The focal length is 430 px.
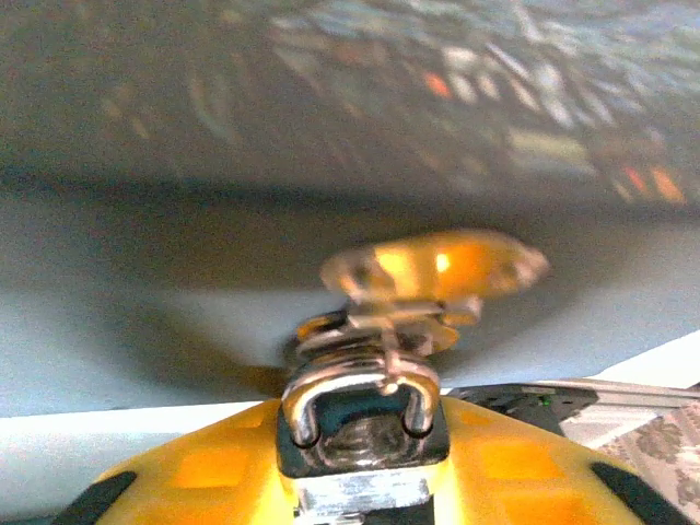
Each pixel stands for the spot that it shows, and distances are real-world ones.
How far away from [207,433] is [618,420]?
664mm

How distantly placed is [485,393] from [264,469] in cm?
39.2

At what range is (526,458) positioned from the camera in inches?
2.80

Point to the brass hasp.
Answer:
(438, 269)

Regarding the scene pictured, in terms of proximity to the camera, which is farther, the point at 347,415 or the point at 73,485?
the point at 73,485

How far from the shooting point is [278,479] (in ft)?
0.245

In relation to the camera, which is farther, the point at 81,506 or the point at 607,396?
the point at 607,396

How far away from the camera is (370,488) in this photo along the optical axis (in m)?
0.071

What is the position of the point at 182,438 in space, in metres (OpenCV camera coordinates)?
(-0.030, 0.030, 0.074)

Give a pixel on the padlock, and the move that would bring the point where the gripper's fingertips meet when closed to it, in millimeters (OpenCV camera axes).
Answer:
[361, 422], offset (-1, -8, -24)

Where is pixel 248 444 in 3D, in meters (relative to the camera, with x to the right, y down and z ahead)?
(-0.018, 0.031, 0.072)

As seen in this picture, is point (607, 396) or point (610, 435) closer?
point (607, 396)

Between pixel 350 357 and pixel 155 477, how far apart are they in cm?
3.5

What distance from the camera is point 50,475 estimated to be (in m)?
0.391

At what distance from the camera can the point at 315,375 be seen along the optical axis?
2.39 inches

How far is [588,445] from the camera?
0.650m

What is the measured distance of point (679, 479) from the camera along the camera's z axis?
565 millimetres

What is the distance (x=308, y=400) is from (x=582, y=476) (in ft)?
0.133

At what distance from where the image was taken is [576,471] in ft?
0.201
